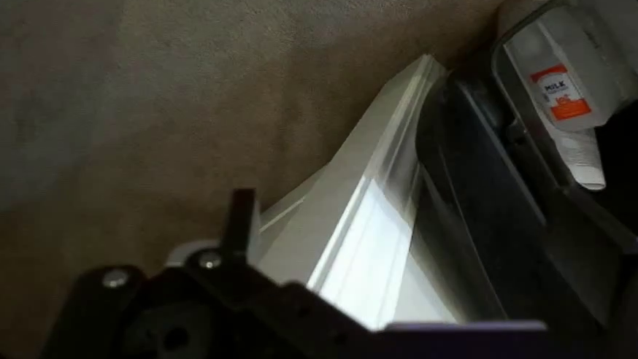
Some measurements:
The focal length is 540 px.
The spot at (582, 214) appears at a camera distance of 0.14 meters.
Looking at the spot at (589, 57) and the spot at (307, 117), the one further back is the spot at (307, 117).
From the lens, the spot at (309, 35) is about 1.29 meters away.
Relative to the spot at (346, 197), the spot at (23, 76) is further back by 1.06 meters.
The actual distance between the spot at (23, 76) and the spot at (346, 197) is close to 1.42 meters.
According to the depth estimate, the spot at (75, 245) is 1.73 meters from the camera.
